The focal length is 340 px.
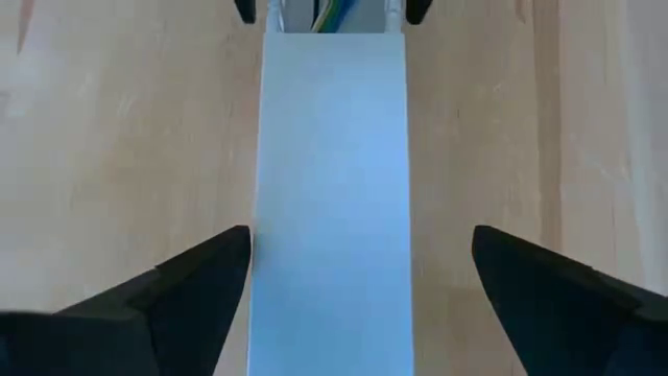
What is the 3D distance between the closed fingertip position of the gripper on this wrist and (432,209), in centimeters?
6.1

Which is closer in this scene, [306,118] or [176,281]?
[176,281]

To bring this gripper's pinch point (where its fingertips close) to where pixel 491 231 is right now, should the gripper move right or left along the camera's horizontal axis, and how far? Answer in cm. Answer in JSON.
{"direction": "right", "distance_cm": 3.6}

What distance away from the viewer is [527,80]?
169mm

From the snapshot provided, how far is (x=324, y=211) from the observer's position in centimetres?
10.6

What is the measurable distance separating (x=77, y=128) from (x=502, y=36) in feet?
0.716

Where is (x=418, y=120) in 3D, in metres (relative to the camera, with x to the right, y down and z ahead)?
(0.042, -0.033, 0.165)

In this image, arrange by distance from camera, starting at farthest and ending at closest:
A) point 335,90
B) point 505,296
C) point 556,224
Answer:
point 556,224 → point 335,90 → point 505,296

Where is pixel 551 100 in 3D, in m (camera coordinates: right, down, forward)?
(0.109, -0.044, 0.168)

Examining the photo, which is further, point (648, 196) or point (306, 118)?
point (648, 196)

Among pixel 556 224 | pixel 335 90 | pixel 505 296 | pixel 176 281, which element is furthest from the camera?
pixel 556 224

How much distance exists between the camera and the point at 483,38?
0.174 metres

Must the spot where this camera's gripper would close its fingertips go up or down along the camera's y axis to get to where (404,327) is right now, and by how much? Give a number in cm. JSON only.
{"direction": "down", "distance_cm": 2.3}

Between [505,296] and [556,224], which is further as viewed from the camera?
[556,224]

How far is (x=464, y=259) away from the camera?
15.3cm

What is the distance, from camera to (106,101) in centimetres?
16.6

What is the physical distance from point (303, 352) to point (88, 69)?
173 millimetres

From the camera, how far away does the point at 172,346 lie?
0.215 feet

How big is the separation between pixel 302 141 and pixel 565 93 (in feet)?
0.471

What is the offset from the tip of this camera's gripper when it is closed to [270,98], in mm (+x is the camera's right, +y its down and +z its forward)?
(-31, -48, 1)

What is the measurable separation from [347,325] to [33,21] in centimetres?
21.6

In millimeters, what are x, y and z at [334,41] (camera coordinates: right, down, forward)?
(1, -50, 114)

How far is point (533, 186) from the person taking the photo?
0.160 metres

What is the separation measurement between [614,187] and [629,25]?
0.089 m

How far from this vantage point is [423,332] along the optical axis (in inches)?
5.80

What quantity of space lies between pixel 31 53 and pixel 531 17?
0.258 m

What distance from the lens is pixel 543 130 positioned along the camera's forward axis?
0.165 meters
